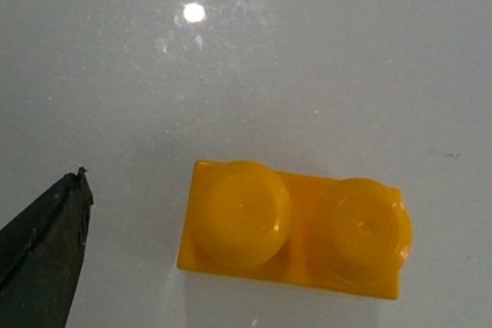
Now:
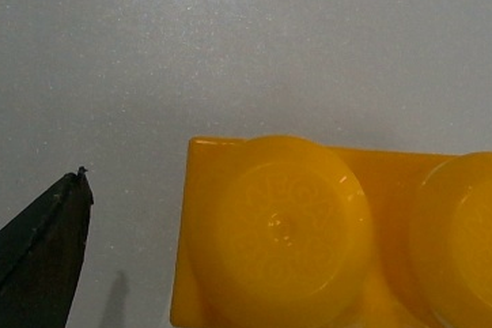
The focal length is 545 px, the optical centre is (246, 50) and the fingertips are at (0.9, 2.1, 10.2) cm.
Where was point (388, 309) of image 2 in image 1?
[303, 266]
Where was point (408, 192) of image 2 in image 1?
[316, 198]
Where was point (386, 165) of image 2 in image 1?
[308, 183]
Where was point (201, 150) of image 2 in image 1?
[201, 168]
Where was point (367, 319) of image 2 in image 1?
[293, 272]
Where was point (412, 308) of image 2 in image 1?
[315, 264]
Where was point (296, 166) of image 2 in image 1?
[253, 177]
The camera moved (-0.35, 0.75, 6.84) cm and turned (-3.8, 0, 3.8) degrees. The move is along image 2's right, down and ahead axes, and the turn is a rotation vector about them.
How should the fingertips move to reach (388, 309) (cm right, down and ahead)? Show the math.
Match in image 1: (303, 266)
Lens distortion: small
Corrected for the turn = (303, 266) rotated by (3.8, 0, -3.8) degrees = (314, 221)
Parallax in y = 221 − 309 = -88 px
Pixels from centre = 221 − 50 = 171 px
Depth = (focal length × move down − pixels from centre × move ahead) ÷ parallax = (545 × 0.75 − 171 × 6.84) ÷ (-88) = (408.75 − 1169.64) ÷ (-88) = -760.89 ÷ (-88) = 8.6 cm
Right of the camera = (x − centre x) × depth ÷ focal length = (388 − 246) × 8.6 ÷ 545 = 2.2 cm
Down from the camera = (y − centre y) × depth ÷ focal length = (309 − 50) × 8.6 ÷ 545 = 4.1 cm
Offset = (right, down, depth) − fingertips = (2.2, 4.1, 8.6) − (0.9, 2.1, 10.2) = (1.3, 2.0, -1.6) cm
Between the fingers? yes
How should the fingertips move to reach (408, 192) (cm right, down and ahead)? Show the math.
Match in image 1: (316, 198)
Lens distortion: small
Corrected for the turn = (316, 198) rotated by (3.8, 0, -3.8) degrees = (323, 155)
Parallax in x = 323 − 408 = -85 px
Pixels from centre = 323 − 246 = 77 px
Depth = (focal length × move right − pixels from centre × move ahead) ÷ parallax = (545 × (-0.35) − 77 × 6.84) ÷ (-85) = (-190.75 − 526.68) ÷ (-85) = -717.43 ÷ (-85) = 8.4 cm
Right of the camera = (x − centre x) × depth ÷ focal length = (408 − 246) × 8.4 ÷ 545 = 2.5 cm
Down from the camera = (y − centre y) × depth ÷ focal length = (192 − 50) × 8.4 ÷ 545 = 2.2 cm
Offset = (right, down, depth) − fingertips = (2.5, 2.2, 8.4) − (0.9, 2.1, 10.2) = (1.6, 0.1, -1.8) cm
Between the fingers? yes
